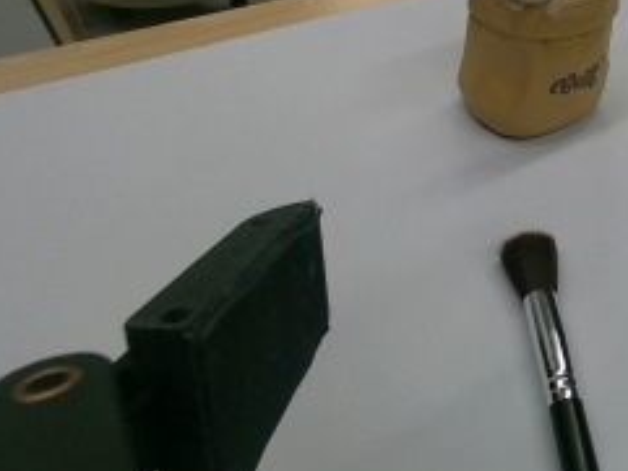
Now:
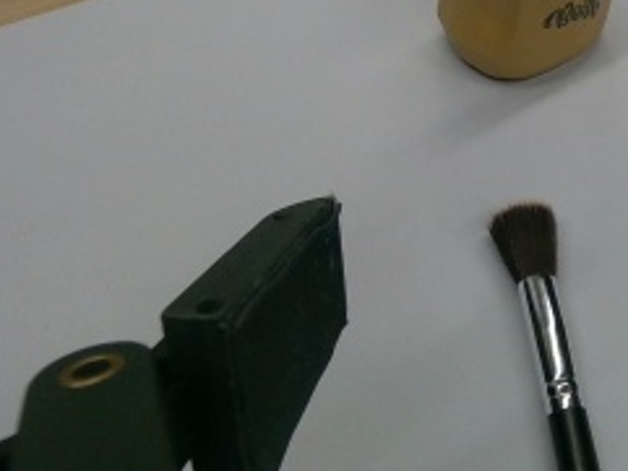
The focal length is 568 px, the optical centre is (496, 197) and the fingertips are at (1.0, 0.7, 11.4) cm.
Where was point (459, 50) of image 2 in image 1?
[475, 112]
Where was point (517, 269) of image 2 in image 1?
[523, 287]
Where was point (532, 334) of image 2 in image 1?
[536, 340]
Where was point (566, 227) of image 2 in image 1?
[567, 253]
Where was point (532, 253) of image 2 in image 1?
[538, 272]
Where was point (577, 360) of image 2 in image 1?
[576, 361]
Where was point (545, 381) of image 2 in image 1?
[547, 378]
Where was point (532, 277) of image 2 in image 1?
[536, 292]
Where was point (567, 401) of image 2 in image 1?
[567, 393]
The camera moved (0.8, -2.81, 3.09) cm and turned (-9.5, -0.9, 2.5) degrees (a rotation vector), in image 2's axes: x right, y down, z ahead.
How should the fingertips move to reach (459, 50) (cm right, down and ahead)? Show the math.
Same point in image 1: (475, 112)
Lens distortion: small
Corrected for the turn = (475, 112) rotated by (9.5, 0.9, -2.5) degrees = (477, 13)
Disparity in y = 13 − 50 = -37 px
Pixels from centre = 13 − 197 = -184 px
Depth = (focal length × move down − pixels from centre × move ahead) ÷ disparity = (568 × (-2.81) − (-184) × 3.09) ÷ (-37) = (-1596.08 − (-568.56)) ÷ (-37) = -1027.52 ÷ (-37) = 27.8 cm
Right of the camera = (x − centre x) × depth ÷ focal length = (459 − 496) × 27.8 ÷ 568 = -1.8 cm
Down from the camera = (y − centre y) × depth ÷ focal length = (50 − 197) × 27.8 ÷ 568 = -7.2 cm
Offset = (right, down, depth) − fingertips = (-1.8, -7.2, 27.8) − (1.0, 0.7, 11.4) = (-2.8, -7.9, 16.4) cm
Would the fingertips close on that exact spot? no
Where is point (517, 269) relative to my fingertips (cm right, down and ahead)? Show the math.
Same point in image 1: (523, 287)
Lens distortion: small
Corrected for the turn = (523, 287) rotated by (9.5, 0.9, -2.5) degrees = (533, 191)
Disparity in y = 191 − 269 = -78 px
Pixels from centre = 191 − 197 = -6 px
Depth = (focal length × move down − pixels from centre × move ahead) ÷ disparity = (568 × (-2.81) − (-6) × 3.09) ÷ (-78) = (-1596.08 − (-18.54)) ÷ (-78) = -1577.54 ÷ (-78) = 20.2 cm
Right of the camera = (x − centre x) × depth ÷ focal length = (517 − 496) × 20.2 ÷ 568 = 0.7 cm
Down from the camera = (y − centre y) × depth ÷ focal length = (269 − 197) × 20.2 ÷ 568 = 2.6 cm
Offset = (right, down, depth) − fingertips = (0.7, 2.6, 20.2) − (1.0, 0.7, 11.4) = (-0.3, 1.9, 8.8) cm
Would the fingertips close on that exact spot? no
